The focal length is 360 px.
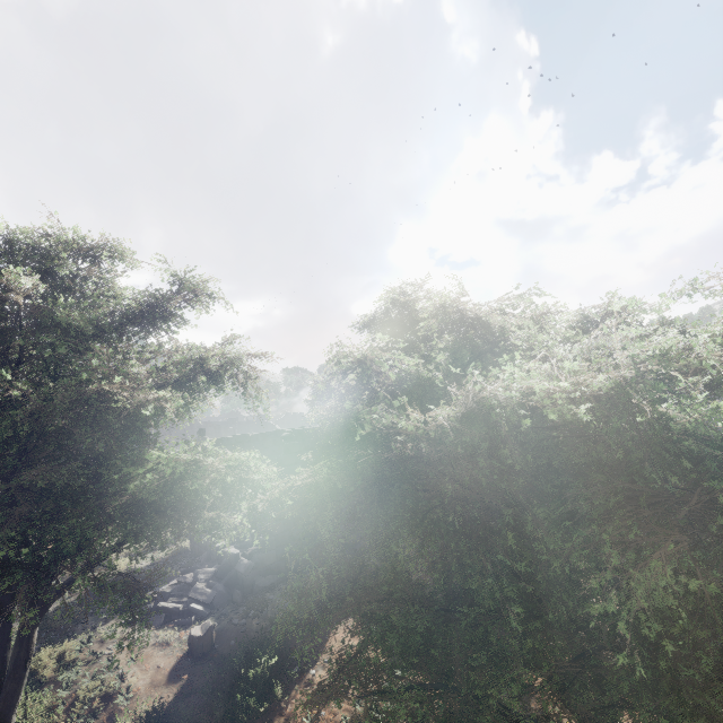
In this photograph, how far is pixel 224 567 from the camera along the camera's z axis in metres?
11.7

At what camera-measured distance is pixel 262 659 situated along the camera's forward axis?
7.39 metres

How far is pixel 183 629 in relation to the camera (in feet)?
31.6

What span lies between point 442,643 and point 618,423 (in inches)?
138

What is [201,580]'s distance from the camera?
11.4m

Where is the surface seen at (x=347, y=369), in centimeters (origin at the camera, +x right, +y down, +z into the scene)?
(-17, 10, 440)

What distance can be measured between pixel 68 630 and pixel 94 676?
8.62 feet

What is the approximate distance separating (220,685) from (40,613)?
3732mm

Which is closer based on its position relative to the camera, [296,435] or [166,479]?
[166,479]

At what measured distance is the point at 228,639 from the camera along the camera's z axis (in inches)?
363

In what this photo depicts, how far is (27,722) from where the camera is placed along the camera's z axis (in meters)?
6.56

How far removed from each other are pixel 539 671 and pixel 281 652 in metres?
7.36

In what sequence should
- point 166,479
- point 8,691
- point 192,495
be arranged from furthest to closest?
point 8,691
point 192,495
point 166,479

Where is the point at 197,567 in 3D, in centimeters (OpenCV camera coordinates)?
(-546, 685, 1201)

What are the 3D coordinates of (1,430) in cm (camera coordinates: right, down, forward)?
(-440, 85, 442)

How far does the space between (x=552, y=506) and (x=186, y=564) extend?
14454 millimetres

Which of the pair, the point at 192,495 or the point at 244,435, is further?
the point at 244,435

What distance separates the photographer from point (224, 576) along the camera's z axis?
11523mm

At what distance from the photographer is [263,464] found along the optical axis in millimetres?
5695

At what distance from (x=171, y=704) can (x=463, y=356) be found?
9.18m

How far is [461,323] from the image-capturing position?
5.21 m

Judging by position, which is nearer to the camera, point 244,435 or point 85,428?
point 85,428

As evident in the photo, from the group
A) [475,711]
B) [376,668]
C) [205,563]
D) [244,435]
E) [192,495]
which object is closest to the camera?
[475,711]
